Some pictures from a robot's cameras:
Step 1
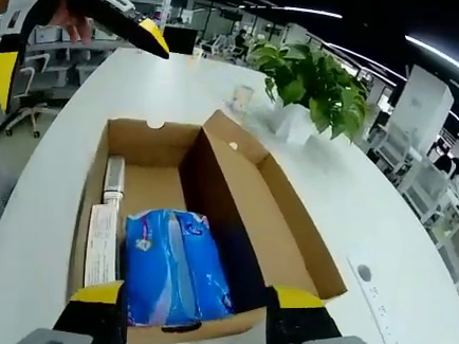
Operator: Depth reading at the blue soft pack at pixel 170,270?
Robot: 18.3 cm
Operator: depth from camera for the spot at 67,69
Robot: 162.2 cm
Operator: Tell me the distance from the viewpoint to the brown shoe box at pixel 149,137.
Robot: 33.6 cm
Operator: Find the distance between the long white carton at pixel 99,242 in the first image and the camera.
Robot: 17.0 cm
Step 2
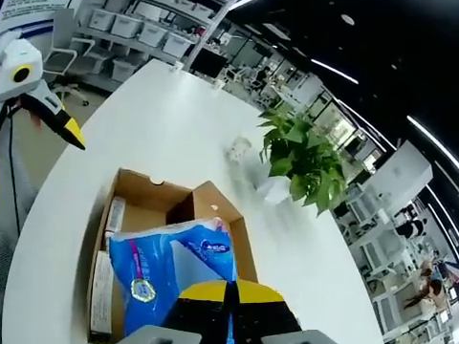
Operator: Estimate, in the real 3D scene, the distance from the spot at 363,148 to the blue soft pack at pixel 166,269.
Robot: 679.4 cm
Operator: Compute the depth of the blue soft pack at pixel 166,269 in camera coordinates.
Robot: 12.2 cm
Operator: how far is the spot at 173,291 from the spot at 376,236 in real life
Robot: 286.0 cm
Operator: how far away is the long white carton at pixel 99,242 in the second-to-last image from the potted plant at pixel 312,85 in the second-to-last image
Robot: 57.6 cm
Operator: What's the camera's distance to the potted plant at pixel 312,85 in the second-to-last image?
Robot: 53.1 cm
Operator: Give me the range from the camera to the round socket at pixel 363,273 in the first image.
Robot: 33.8 cm
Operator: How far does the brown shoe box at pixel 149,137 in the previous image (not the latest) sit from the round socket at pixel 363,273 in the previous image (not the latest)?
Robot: 45.8 cm
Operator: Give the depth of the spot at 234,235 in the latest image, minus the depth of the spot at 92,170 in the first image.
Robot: 25.6 cm
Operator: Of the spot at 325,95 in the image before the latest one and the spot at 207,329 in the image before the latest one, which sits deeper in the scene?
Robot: The spot at 325,95 in the image before the latest one
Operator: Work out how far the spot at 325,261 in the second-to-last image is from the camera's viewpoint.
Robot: 28.2 cm
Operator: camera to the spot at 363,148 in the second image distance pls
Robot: 533.4 cm
